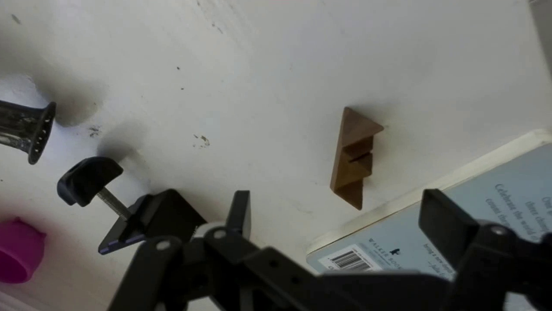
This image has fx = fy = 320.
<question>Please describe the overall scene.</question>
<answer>A black gripper reaches in from the bottom of the view over a white, slightly marked surface. A small brown object lies near the middle, with a light blue book at the lower right. On the left are a dark metallic item with a flared end, a black clamp-like object and part of a bright pink object.</answer>
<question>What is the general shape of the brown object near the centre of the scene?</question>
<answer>It is angular and roughly triangular, with notches along one side.</answer>
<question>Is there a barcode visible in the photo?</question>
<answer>Yes, a barcode is visible.</answer>
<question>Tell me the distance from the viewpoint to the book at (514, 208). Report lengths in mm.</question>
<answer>213mm.</answer>
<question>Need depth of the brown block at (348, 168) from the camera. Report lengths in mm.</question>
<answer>187mm.</answer>
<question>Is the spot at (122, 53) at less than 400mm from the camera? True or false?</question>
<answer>True.</answer>
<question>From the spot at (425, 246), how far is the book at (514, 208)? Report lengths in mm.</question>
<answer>64mm.</answer>
